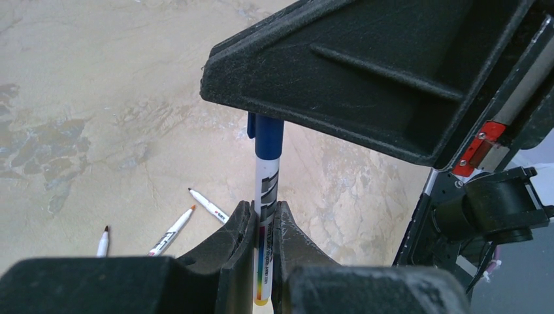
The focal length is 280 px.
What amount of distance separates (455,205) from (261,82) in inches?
16.32

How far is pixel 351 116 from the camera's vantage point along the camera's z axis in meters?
0.10

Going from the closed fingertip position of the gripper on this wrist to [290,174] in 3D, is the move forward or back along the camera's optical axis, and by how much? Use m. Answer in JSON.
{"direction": "forward", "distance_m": 0.256}

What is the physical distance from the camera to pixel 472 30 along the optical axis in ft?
0.27

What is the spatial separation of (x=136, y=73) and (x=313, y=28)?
1.249 feet

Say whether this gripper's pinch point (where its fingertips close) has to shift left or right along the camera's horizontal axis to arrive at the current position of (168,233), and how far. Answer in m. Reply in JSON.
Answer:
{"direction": "left", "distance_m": 0.119}

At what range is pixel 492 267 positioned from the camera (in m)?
0.44

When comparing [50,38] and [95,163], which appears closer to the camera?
[95,163]

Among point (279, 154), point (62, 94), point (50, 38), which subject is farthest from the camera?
point (50, 38)

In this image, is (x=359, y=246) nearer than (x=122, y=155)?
No

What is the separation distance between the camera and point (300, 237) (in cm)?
9.3

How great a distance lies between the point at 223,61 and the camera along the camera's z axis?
0.09m

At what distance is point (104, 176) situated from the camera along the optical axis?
0.32 meters

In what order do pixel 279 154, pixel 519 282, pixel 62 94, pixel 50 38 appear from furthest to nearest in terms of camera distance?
pixel 519 282 → pixel 50 38 → pixel 62 94 → pixel 279 154

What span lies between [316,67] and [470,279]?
0.48m

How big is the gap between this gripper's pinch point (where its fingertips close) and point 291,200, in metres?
0.24

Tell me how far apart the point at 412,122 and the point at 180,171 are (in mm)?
310

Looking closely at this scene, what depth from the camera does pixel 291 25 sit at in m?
0.08

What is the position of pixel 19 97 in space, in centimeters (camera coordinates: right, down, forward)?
(-30.7, -7.3, 32.7)

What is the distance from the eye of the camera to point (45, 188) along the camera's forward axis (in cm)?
29.8

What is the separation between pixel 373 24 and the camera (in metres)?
0.09

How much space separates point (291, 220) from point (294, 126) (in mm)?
340

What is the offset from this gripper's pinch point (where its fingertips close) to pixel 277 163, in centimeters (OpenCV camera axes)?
(0.6, -2.2, -3.1)

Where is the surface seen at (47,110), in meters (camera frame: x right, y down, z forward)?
(-0.279, -0.059, 0.332)

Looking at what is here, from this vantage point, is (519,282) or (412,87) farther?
(519,282)

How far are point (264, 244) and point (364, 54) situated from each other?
85mm

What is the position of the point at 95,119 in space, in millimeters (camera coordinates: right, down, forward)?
(-231, -50, 346)
